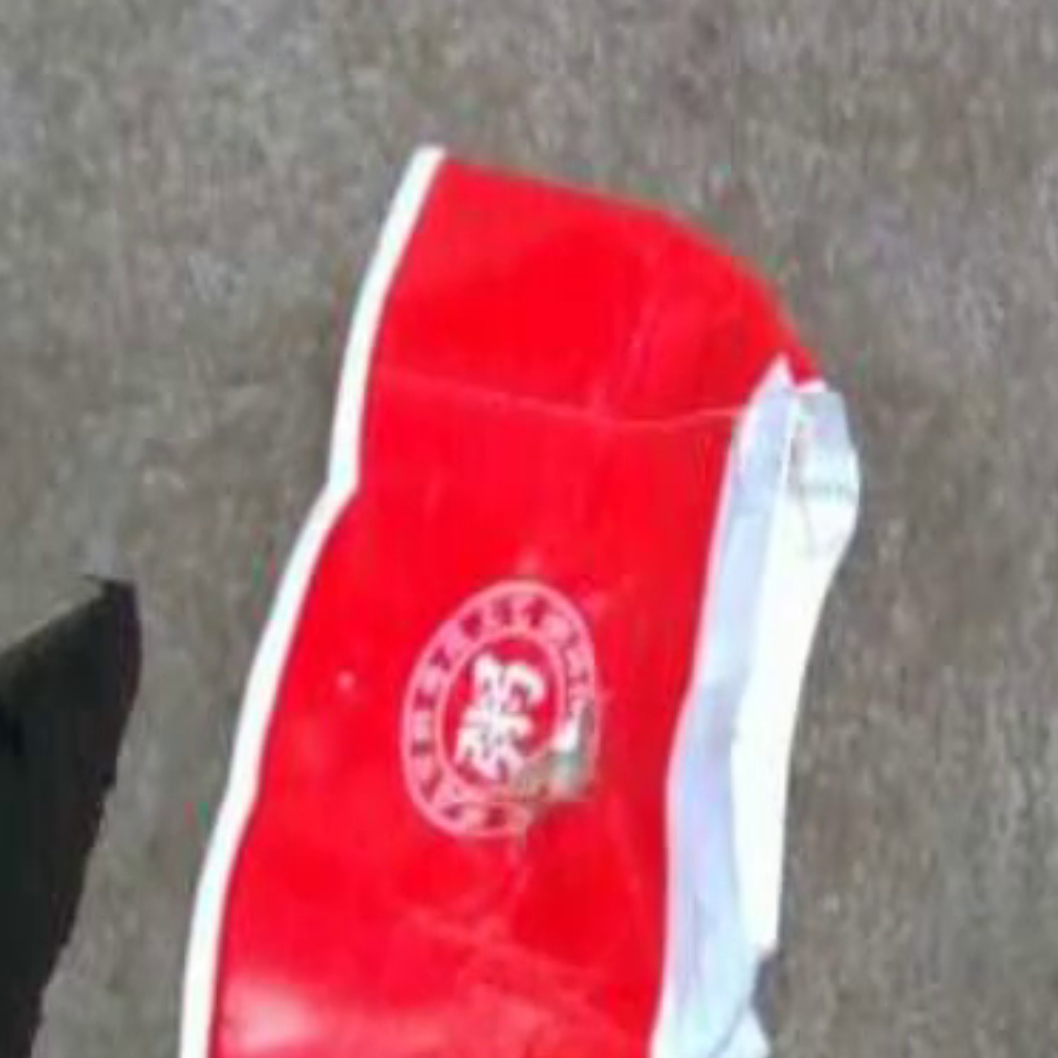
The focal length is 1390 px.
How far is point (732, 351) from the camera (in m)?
0.244
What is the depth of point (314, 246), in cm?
30.0
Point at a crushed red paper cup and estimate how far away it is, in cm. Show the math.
Pixel: (496, 851)
Opposite edges: (247, 682), (786, 773)
Apparent size = sqrt((786 - 247)^2 + (773 - 682)^2) = 547 px
Actual size ≈ 10.0 cm
Depth = focal length * actual size / apparent size = 1390 * 10.0 / 547 = 25.4 cm
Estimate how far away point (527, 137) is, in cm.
30.7
